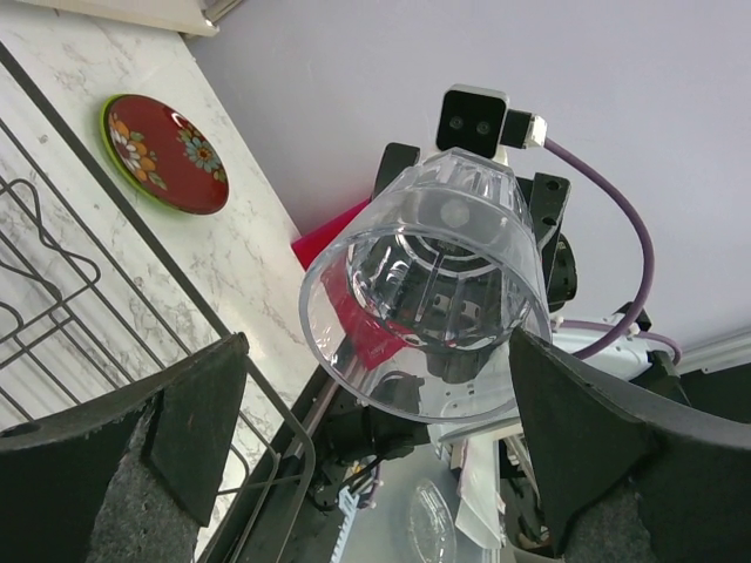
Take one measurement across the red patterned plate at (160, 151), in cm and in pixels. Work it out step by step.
True size ≈ 16.1 cm
Edges: (101, 116), (227, 192)
Size in pixels = √((227 - 101)² + (192 - 116)²) = 147 px
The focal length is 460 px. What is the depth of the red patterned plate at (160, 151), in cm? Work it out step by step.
Distance from the camera = focal length × true size / size in pixels = 460 × 16.1 / 147 = 50.4 cm
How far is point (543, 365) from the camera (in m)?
0.117
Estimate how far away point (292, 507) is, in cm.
39.6
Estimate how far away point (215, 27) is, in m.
0.715
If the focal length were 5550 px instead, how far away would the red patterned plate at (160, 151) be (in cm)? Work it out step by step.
Distance from the camera = focal length × true size / size in pixels = 5550 × 16.1 / 147 = 607.9 cm
